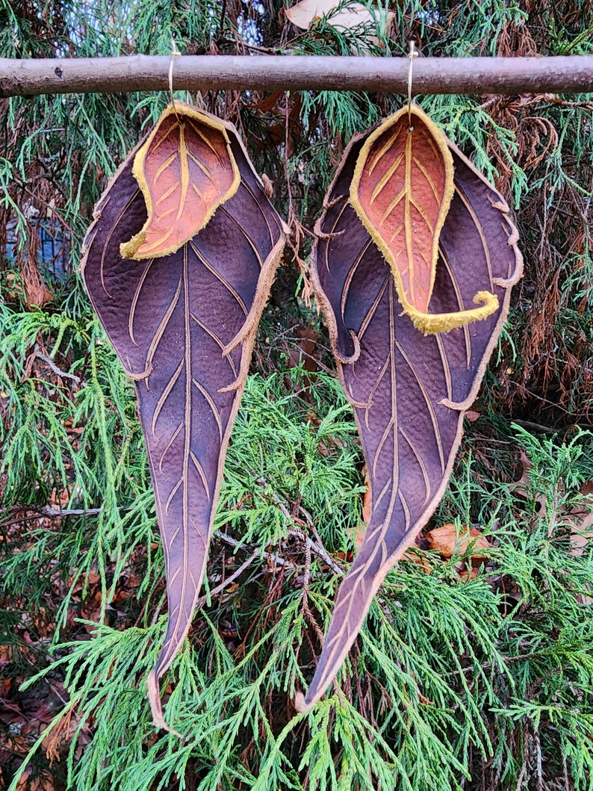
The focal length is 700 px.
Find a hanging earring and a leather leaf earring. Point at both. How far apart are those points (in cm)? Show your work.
Hanging earring: pixel (404, 332), depth ~ 18.2 cm
Leather leaf earring: pixel (182, 321), depth ~ 18.7 cm
Gap across the image ~ 5.9 cm
Depth gap = 18.7 - 18.2 = 0.5 cm
Straight-line distance = sqrt(gap across the image**2 + depth gap**2) = sqrt(5.9**2 + 0.5**2) = 5.9 cm
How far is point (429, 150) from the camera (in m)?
0.176
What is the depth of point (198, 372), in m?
0.184
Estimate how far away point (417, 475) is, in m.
0.170
